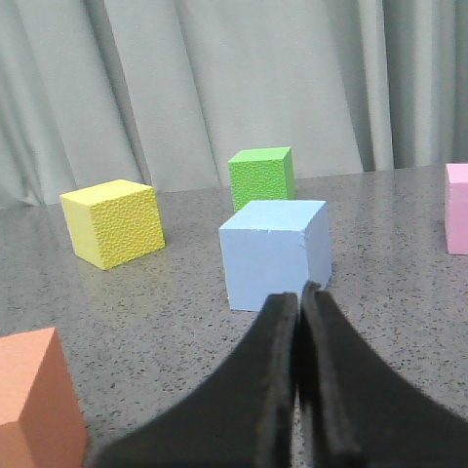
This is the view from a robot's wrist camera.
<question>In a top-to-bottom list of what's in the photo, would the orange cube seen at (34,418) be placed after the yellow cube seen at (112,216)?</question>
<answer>Yes.</answer>
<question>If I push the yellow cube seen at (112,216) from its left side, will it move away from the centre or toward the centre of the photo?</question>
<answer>Toward the centre.</answer>
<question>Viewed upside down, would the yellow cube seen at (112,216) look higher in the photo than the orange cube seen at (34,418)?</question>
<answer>No.</answer>
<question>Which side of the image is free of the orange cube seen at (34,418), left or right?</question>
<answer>Right.</answer>
